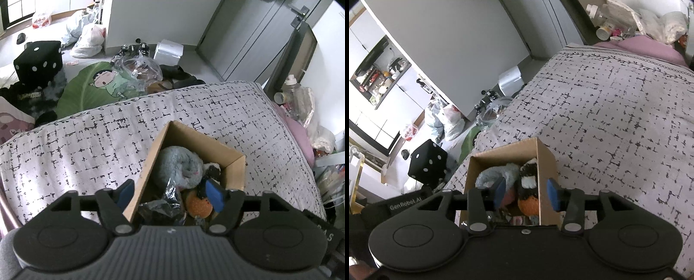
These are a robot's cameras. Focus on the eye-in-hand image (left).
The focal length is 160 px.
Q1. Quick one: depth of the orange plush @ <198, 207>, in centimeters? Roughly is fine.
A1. 26

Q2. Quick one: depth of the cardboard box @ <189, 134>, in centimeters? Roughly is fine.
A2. 27

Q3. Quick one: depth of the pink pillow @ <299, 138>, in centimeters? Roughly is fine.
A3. 54

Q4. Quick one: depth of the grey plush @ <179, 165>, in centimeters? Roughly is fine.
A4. 24

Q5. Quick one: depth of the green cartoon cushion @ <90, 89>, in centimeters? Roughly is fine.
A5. 87

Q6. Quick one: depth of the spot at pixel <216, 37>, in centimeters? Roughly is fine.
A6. 118

